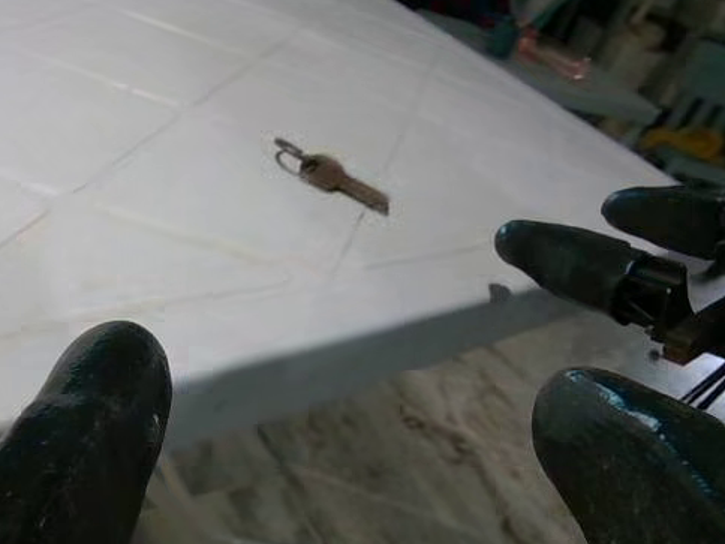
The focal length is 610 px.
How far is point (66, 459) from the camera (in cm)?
6.5
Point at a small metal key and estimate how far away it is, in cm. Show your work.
Position in the image: (319, 170)
Opposite edges: (279, 150), (388, 204)
Size in the image = √((388 − 279)² + (204 − 150)²) = 122 px
Actual size ≈ 5.9 cm
Depth = focal length × actual size / size in the image = 610 × 5.9 / 122 = 29.5 cm
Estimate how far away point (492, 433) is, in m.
1.212
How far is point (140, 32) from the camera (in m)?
0.345
